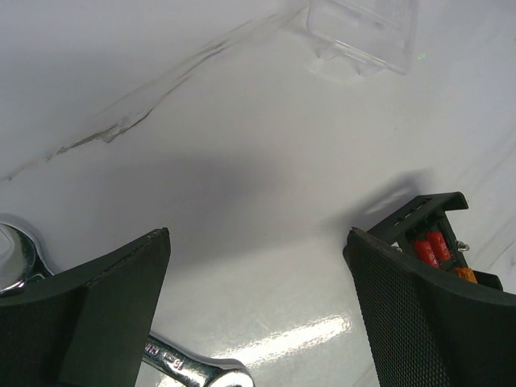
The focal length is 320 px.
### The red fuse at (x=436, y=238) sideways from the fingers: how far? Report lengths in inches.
Right by 4.8 inches.

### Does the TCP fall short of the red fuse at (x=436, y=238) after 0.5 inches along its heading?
Yes.

